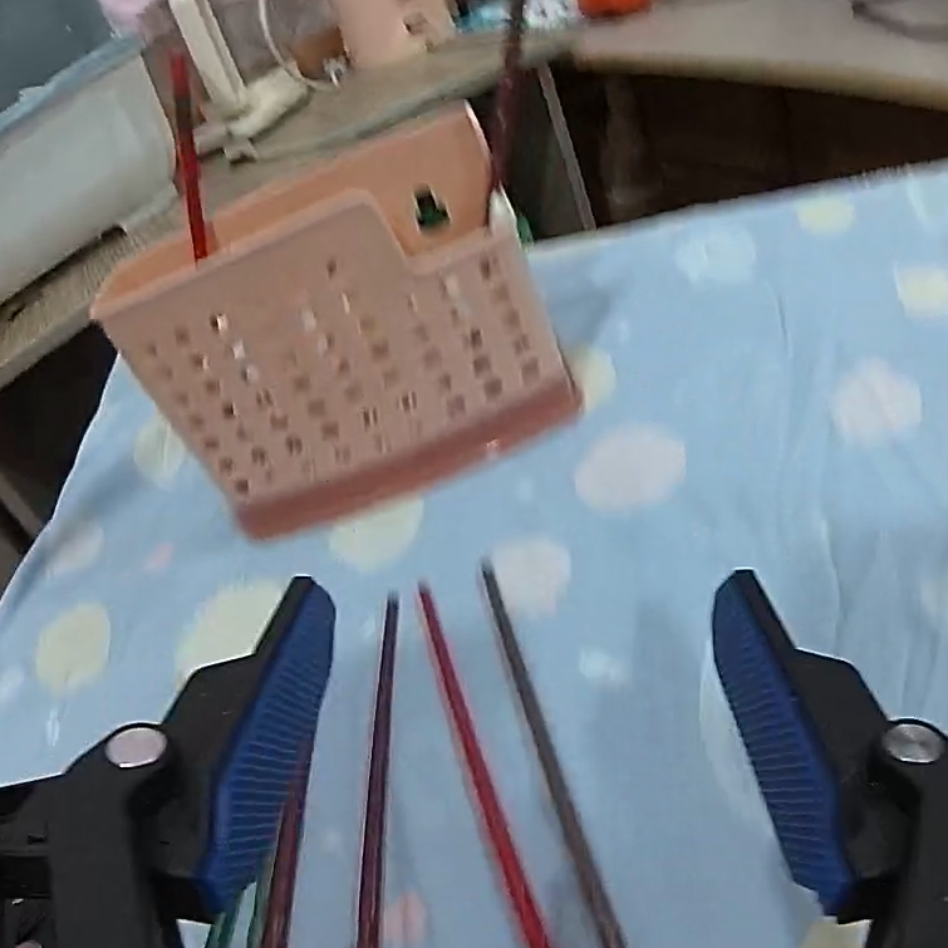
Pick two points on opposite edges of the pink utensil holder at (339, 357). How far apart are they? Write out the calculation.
Actual span ~ 15.8 cm
Opposite edges: (270, 186), (403, 493)
Span in pixels = sqrt((403 - 270)**2 + (493 - 186)**2) = 335 px
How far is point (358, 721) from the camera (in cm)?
27.6
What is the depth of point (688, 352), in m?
0.375
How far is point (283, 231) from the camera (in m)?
0.286
